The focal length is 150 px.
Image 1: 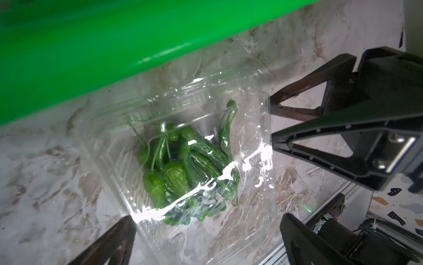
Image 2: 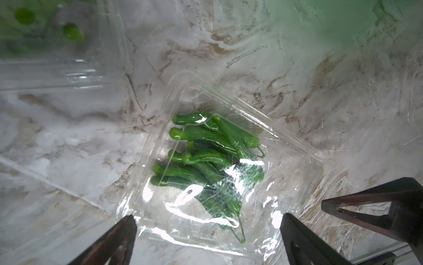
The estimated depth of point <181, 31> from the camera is 154 mm.
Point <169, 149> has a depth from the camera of 176 mm.
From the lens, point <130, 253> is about 88 mm away.
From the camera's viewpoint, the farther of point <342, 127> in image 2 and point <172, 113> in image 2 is point <342, 127> in image 2.
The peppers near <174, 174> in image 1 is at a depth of 145 mm.
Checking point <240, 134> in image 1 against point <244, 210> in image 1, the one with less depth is point <240, 134> in image 1.
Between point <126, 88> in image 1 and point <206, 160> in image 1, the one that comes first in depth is point <126, 88> in image 1.
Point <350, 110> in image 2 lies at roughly 241 mm from the camera.
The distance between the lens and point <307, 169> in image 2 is 244 mm.
